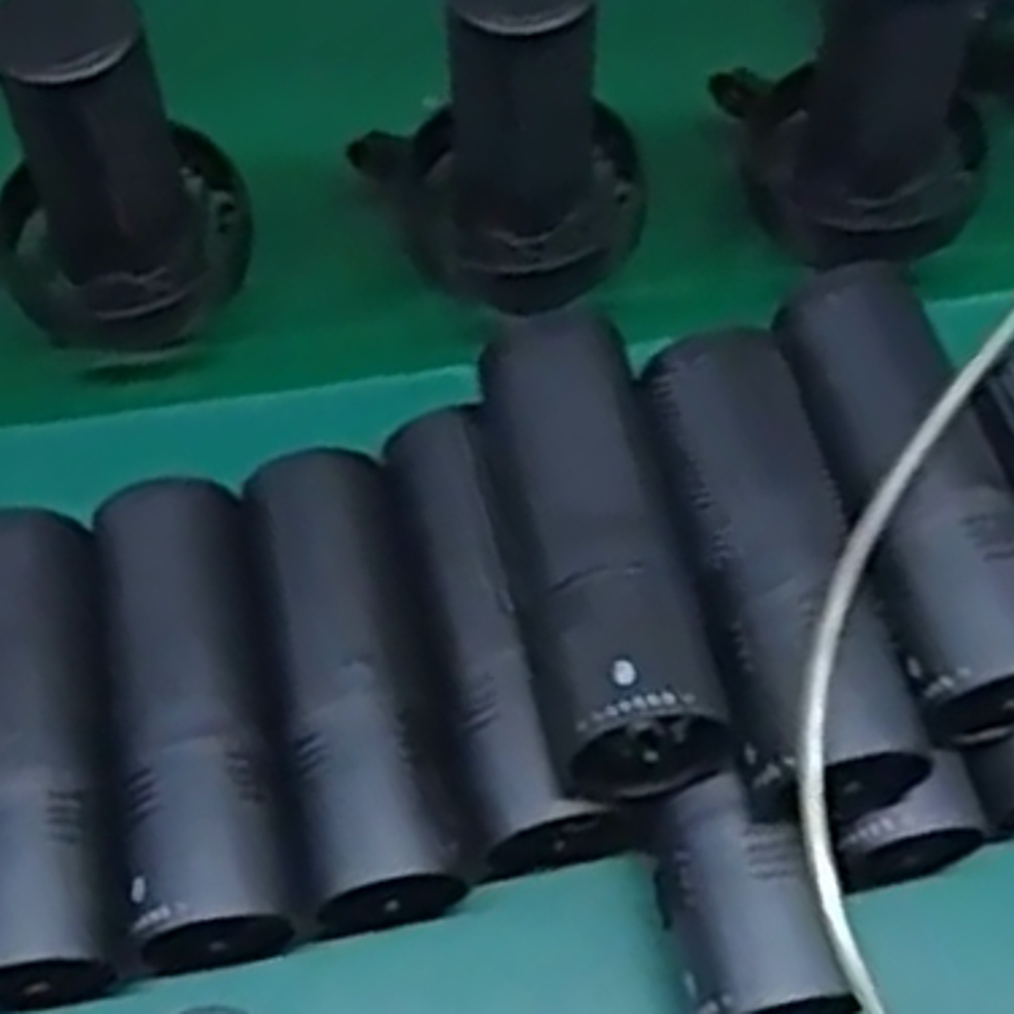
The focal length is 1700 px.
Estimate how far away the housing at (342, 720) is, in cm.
59.4
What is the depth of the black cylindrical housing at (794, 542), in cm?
55.9
